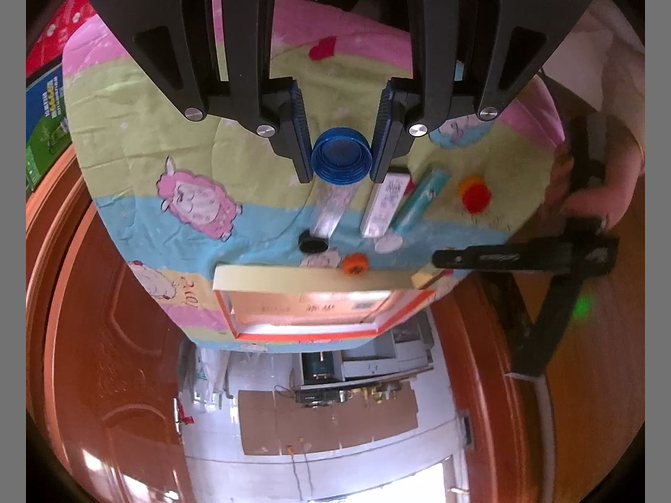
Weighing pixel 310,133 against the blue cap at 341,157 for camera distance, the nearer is the blue cap at 341,157.
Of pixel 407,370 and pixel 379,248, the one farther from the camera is pixel 407,370.
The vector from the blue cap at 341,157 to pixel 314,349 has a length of 71.8 centimeters.
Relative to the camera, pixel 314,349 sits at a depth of 70.7 centimeters.
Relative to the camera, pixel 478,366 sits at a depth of 33.3 centimeters.
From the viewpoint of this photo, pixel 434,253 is 23.2 centimeters away.
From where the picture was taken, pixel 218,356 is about 127.1 centimeters away.
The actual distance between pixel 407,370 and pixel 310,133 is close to 214.4 centimeters.
